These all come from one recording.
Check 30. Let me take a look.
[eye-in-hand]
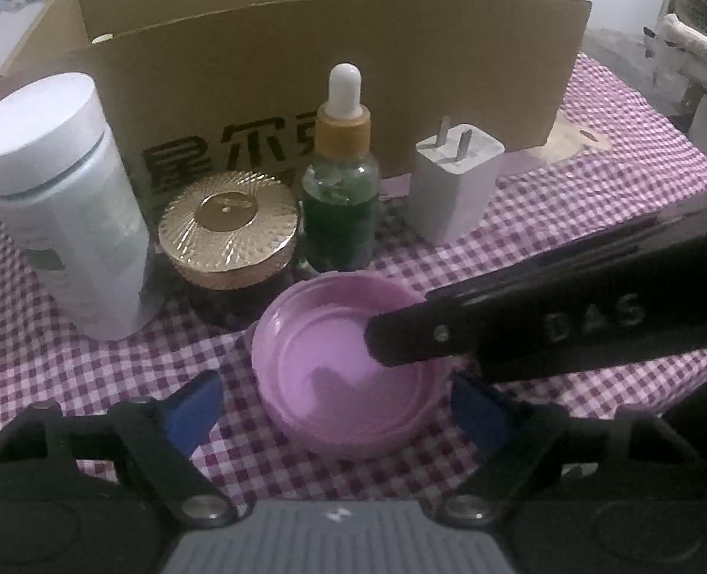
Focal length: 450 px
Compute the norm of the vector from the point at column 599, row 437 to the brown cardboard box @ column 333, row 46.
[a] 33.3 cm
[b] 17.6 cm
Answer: b
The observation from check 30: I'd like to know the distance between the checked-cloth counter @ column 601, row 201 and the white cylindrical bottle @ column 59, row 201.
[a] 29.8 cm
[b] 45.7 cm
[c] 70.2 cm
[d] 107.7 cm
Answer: a
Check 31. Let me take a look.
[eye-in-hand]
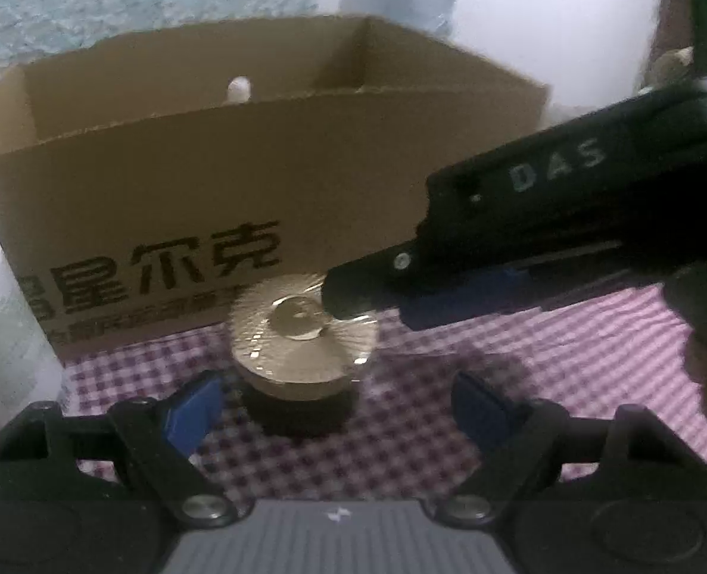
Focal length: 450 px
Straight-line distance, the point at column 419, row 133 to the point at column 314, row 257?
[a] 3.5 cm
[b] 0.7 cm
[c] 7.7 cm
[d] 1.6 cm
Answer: c
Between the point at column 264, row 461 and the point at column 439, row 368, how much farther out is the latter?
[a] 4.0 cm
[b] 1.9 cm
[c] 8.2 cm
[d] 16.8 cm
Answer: a
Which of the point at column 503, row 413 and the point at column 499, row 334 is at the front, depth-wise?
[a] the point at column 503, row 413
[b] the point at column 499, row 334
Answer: a
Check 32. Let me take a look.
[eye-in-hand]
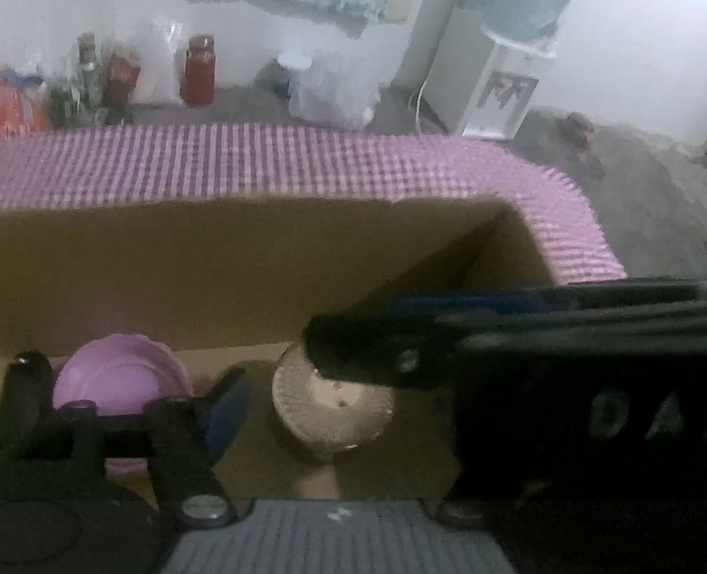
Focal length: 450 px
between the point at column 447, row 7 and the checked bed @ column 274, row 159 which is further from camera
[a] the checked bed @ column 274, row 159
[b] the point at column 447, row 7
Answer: b
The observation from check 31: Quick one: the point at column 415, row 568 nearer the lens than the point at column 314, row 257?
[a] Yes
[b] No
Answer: a
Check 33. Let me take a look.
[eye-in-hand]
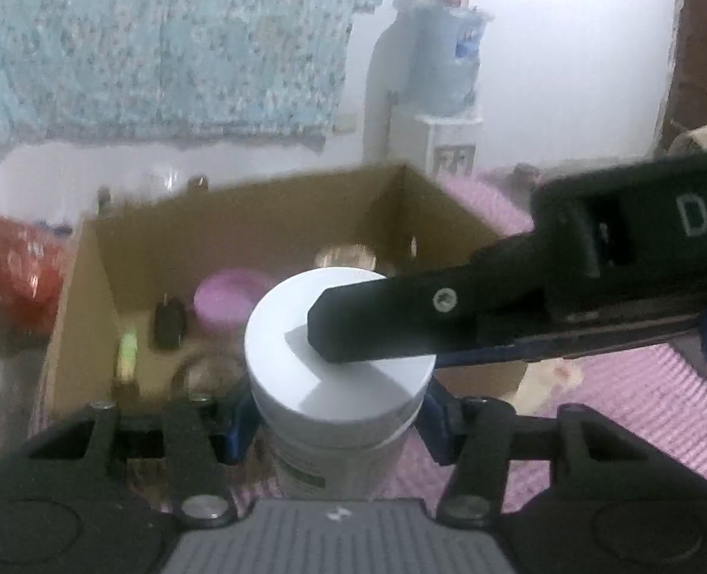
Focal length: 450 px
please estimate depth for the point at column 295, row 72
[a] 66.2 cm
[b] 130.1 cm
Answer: b
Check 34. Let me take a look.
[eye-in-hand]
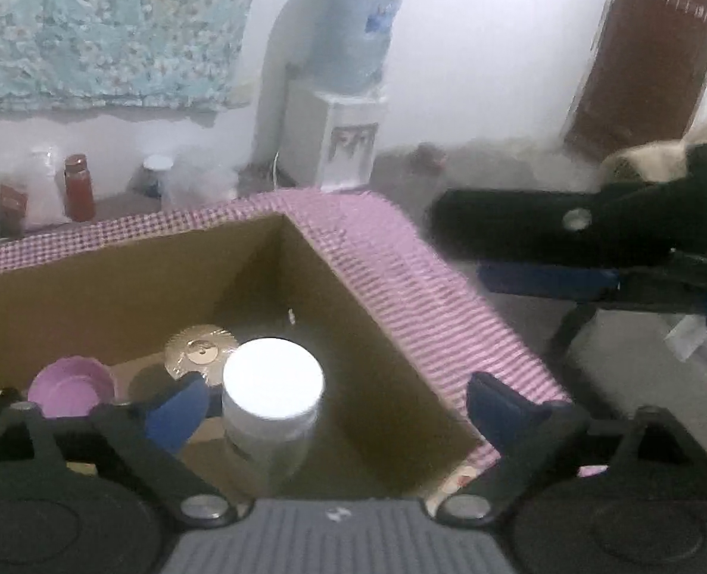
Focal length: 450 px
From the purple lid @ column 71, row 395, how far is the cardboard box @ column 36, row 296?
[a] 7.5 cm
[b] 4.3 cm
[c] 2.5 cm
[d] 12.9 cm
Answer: a
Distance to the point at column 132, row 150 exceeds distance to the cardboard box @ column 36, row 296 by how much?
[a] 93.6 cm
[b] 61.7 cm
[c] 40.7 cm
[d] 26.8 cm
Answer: a
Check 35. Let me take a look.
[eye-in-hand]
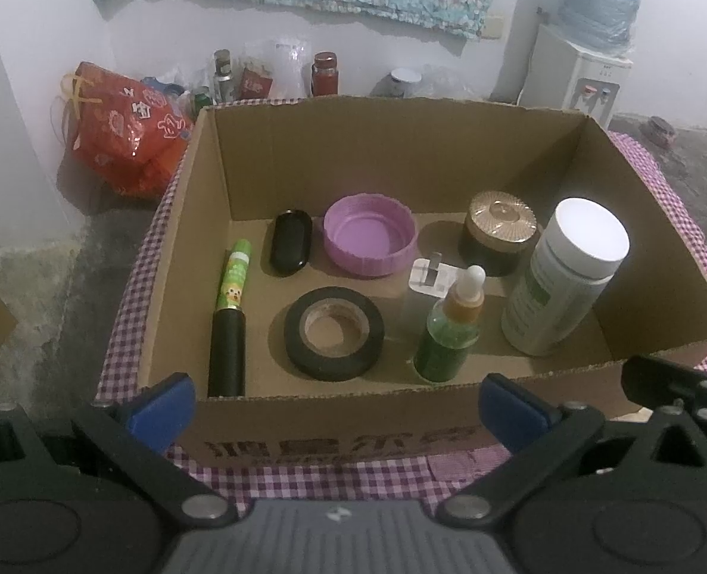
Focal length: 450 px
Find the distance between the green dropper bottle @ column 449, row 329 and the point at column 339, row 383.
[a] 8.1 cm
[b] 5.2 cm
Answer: a
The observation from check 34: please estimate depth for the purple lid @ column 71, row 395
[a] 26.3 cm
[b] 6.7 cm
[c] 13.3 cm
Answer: a
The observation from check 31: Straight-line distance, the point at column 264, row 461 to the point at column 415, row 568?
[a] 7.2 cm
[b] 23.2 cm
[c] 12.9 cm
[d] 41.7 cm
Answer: c
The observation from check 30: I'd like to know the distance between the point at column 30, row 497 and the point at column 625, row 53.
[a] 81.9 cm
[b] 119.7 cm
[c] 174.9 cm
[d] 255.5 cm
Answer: d
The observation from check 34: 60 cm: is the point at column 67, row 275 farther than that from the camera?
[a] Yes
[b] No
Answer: b
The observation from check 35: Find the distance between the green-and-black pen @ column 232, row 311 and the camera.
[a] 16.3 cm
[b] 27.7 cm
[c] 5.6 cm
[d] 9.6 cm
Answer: b
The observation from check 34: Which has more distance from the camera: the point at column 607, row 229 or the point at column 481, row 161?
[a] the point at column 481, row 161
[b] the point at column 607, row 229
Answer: a
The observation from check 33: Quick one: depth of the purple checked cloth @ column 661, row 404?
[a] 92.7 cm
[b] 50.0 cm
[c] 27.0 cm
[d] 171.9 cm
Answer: c
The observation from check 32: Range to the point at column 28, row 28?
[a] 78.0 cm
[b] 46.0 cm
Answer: a
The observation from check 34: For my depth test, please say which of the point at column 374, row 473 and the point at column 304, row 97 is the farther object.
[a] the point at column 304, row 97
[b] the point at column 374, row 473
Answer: a
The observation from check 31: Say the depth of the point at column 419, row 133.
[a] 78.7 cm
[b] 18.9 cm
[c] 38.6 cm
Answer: b
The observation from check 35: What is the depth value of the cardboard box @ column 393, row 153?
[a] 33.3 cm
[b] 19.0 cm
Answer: a
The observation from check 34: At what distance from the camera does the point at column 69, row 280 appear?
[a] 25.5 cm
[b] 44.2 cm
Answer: a
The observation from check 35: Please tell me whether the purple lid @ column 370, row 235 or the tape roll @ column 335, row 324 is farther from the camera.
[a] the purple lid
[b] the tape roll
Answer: a
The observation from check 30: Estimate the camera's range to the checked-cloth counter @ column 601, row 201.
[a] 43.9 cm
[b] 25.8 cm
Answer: b
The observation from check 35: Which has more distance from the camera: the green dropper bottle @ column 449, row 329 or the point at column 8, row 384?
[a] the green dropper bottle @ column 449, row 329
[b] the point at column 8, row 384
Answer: b
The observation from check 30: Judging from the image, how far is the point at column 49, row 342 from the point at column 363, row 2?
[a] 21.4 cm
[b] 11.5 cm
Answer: a
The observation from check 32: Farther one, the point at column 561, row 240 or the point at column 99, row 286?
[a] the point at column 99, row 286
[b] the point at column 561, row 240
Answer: b
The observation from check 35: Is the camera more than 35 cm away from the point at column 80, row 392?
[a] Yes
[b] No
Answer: a
